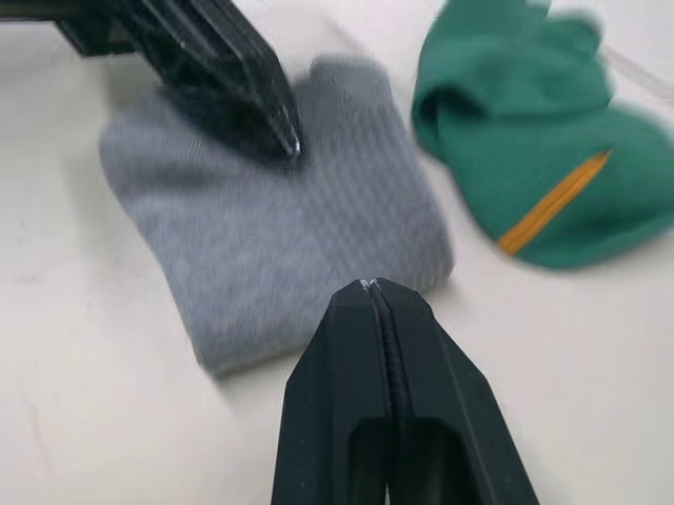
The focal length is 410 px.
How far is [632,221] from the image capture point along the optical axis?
150 millimetres

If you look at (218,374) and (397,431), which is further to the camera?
(218,374)

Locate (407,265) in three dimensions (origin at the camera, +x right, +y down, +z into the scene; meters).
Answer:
(0.021, 0.005, 0.122)

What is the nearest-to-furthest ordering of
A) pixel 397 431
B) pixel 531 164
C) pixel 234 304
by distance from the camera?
pixel 397 431 < pixel 234 304 < pixel 531 164

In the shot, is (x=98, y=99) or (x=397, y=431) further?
(x=98, y=99)

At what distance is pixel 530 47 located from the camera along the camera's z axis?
0.191 m

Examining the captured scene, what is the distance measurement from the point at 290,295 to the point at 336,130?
0.209 feet

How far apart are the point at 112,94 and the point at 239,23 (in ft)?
0.303

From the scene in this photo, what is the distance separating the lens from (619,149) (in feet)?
0.465

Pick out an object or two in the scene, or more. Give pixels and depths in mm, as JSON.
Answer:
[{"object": "grey socks", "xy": [274, 242], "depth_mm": 122}]

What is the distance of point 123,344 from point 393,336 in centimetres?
8.8

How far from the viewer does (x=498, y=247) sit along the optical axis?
0.151 m

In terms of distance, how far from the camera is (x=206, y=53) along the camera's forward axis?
121 millimetres

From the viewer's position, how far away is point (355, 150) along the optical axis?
5.53 inches

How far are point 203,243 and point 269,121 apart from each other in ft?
0.138

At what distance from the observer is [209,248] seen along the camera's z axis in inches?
4.79

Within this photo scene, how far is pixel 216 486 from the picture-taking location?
0.099 m

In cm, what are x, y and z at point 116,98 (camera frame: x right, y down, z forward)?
(-9.9, -6.8, 18.2)
